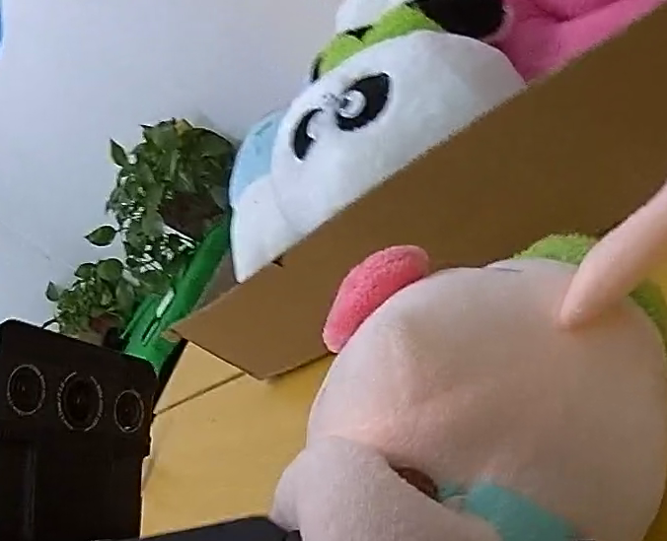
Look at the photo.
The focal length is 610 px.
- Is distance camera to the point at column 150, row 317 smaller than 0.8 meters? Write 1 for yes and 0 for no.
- 0
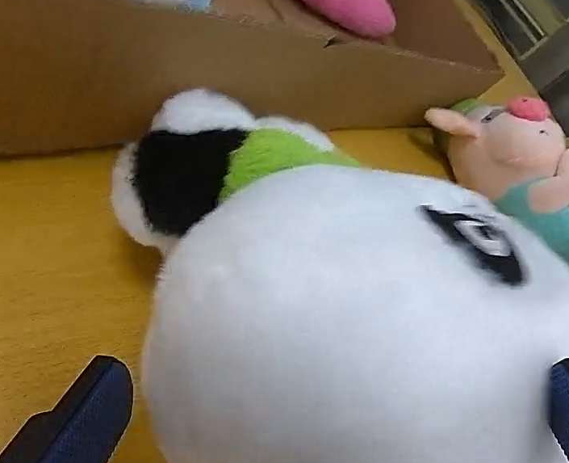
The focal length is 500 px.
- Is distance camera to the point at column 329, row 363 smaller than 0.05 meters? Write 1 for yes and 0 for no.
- 0
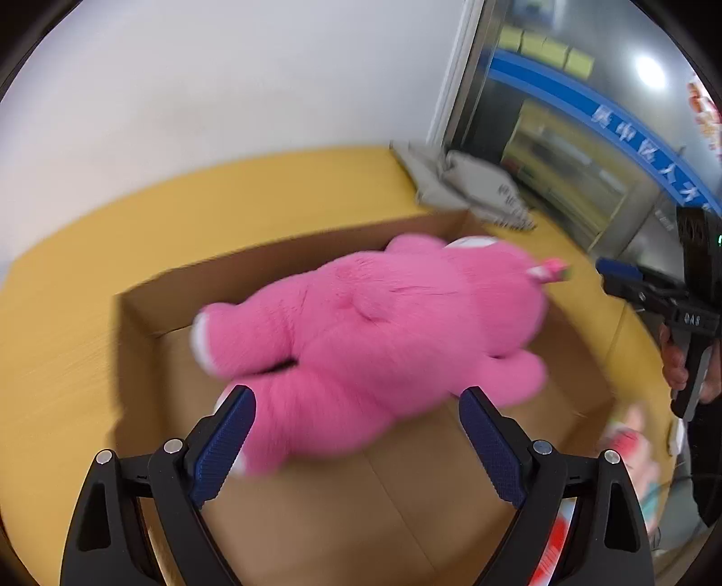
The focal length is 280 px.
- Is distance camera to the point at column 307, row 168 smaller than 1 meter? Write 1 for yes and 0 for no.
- 1
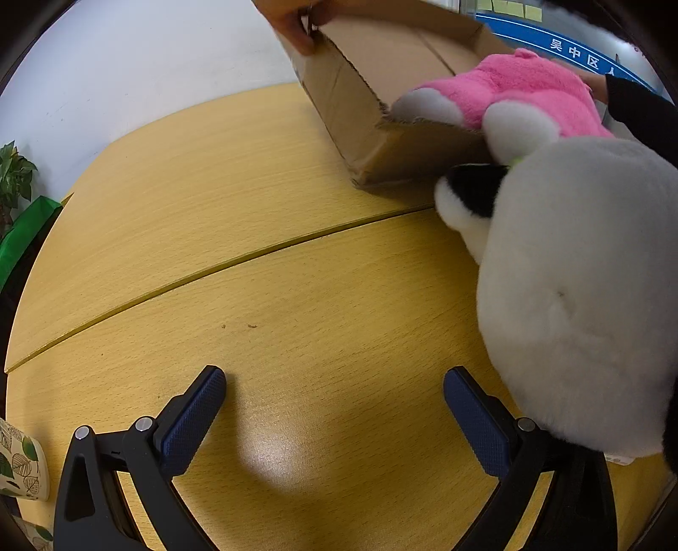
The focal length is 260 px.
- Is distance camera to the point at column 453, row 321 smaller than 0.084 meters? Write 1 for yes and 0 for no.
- 0
